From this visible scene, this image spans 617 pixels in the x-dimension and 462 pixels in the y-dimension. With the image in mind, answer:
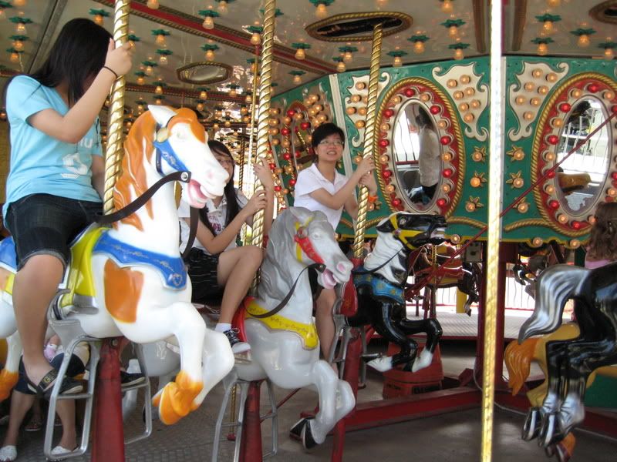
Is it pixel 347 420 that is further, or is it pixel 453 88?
pixel 453 88

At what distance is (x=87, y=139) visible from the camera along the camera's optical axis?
210 cm

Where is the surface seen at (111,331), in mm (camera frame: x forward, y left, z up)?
(1845, 577, -295)

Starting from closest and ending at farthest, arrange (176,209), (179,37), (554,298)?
(176,209) < (554,298) < (179,37)

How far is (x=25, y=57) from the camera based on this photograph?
17.6 feet

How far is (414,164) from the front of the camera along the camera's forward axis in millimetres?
4973

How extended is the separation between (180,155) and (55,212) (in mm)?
440

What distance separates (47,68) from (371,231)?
12.1ft

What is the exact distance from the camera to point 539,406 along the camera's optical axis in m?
2.83

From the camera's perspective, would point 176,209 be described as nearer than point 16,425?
Yes

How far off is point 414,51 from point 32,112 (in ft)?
11.2

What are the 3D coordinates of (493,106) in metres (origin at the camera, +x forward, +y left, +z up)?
(1.27, -0.37, 0.25)

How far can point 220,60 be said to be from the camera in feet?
16.6

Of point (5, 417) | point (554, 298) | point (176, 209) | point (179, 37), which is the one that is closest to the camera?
point (176, 209)

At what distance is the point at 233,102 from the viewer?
636 cm

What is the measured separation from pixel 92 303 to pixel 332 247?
3.27 feet

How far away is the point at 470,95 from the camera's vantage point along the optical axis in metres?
4.63

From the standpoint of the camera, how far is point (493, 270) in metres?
1.26

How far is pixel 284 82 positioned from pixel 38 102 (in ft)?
12.2

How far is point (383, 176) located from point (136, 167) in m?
3.45

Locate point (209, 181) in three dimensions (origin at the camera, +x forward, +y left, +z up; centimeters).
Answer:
(174, 27, 14)

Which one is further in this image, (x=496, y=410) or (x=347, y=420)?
(x=496, y=410)

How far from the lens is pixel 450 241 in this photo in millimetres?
5168
